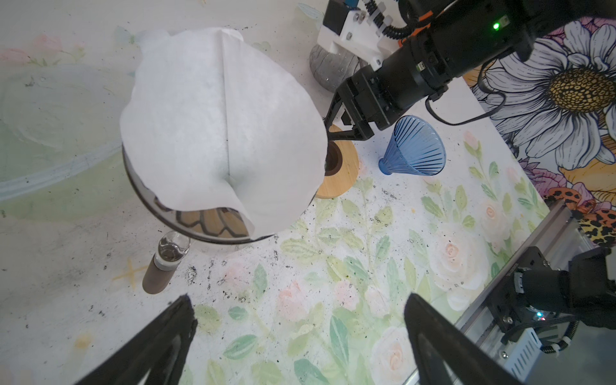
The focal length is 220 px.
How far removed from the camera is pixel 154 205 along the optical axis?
0.336 feet

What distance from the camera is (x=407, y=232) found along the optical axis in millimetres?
366

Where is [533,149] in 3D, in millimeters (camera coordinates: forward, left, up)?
(564, -607, 87)

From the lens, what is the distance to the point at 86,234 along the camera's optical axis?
23.3 centimetres

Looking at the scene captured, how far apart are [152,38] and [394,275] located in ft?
1.219

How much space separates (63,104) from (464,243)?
63.8cm

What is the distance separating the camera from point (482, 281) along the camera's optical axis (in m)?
0.384

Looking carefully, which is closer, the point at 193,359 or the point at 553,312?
the point at 193,359

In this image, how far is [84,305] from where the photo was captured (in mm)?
216

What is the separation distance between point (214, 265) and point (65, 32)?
14.00 inches

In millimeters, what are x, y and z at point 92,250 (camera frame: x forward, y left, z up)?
(231, 222, -65)

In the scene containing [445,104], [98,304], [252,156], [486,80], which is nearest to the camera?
[252,156]

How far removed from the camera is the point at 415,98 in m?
0.231

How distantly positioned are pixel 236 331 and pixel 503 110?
791 millimetres

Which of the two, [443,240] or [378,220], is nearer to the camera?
[378,220]

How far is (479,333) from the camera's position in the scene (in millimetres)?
352

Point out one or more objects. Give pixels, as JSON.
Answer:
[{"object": "glass dripper", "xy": [206, 225]}]

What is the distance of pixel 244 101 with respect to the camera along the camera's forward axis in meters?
0.141
